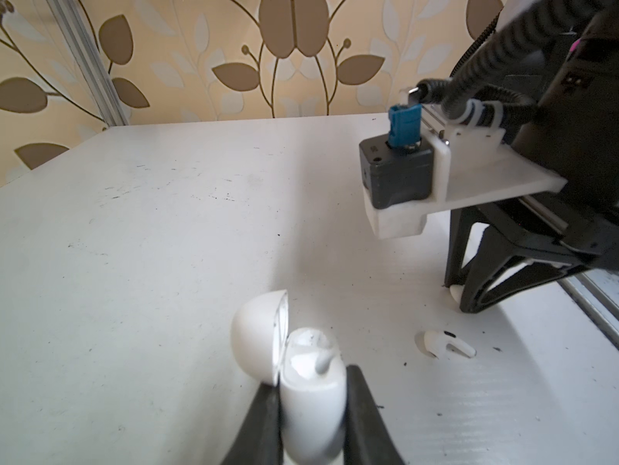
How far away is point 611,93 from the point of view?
0.107 meters

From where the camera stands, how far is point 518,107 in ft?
0.409

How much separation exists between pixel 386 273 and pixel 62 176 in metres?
0.533

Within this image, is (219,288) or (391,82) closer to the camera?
(219,288)

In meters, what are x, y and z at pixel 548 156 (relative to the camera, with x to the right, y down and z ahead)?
(0.120, -0.036, 0.128)

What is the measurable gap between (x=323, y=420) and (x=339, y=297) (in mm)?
149

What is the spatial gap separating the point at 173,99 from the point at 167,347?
655mm

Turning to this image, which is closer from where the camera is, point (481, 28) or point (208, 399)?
point (208, 399)

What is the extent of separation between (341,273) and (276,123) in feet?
1.433

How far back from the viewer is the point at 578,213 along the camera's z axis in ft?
0.367

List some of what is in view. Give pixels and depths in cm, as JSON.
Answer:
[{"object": "white charging case", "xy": [313, 402], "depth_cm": 7.1}]

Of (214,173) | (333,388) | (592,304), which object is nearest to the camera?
(333,388)

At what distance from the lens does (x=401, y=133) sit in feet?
0.397

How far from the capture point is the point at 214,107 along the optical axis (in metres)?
0.668

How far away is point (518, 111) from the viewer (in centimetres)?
12.5

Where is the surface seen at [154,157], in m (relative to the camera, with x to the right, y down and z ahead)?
(-0.277, -0.125, 0.469)

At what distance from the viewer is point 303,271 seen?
0.242m

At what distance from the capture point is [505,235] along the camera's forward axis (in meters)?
0.139
